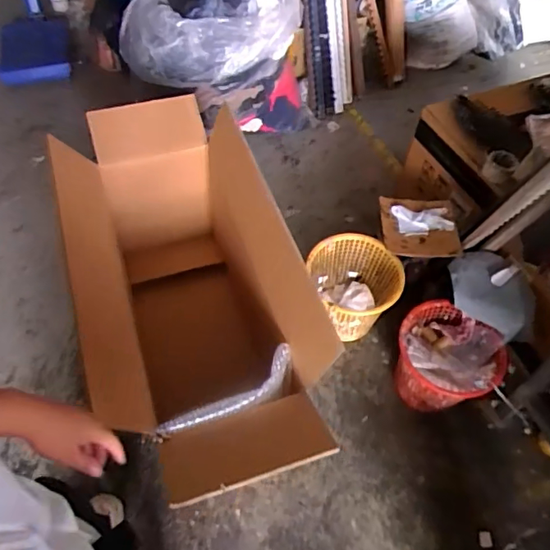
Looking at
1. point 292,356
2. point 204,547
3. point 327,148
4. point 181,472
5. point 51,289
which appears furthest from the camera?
point 327,148

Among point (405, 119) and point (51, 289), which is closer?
point (51, 289)

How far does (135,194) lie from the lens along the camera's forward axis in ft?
5.106

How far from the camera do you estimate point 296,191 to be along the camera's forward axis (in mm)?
1914

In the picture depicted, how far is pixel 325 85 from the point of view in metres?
2.095

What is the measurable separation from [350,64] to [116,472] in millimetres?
1779

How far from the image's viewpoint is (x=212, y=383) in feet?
4.872

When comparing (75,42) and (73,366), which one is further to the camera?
(75,42)

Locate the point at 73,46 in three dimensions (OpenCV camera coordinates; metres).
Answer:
(-0.829, -0.940, 2.117)

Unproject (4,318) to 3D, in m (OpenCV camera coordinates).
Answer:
(-0.820, 0.133, 1.561)

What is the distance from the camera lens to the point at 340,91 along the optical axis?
82.33 inches

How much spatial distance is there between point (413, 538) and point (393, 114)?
1649 millimetres

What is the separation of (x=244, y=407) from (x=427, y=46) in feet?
6.384

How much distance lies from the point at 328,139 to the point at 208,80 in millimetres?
575

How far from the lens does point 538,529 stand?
1292 millimetres

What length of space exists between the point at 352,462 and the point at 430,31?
6.065 feet

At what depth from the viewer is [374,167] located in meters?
1.973

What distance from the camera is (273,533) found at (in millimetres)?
1265

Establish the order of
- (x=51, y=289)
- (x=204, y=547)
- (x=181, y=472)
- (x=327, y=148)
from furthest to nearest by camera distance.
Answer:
1. (x=327, y=148)
2. (x=51, y=289)
3. (x=204, y=547)
4. (x=181, y=472)

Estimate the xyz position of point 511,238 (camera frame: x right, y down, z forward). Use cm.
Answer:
(64.5, -9.9, 140.1)

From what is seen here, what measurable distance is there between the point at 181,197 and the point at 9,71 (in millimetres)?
1035

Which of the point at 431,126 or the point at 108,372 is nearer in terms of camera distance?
the point at 108,372

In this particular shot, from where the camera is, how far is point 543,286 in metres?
1.342
